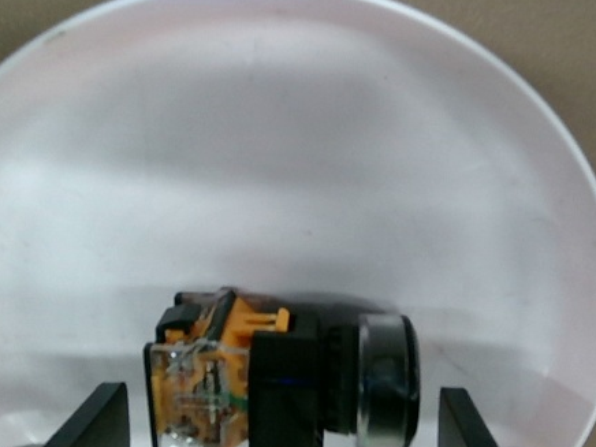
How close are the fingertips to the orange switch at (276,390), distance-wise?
Approximately 39 mm.
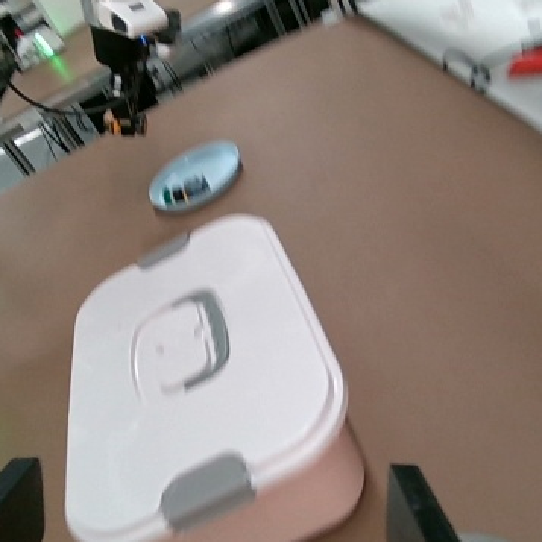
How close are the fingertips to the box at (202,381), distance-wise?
Approximately 323 mm.
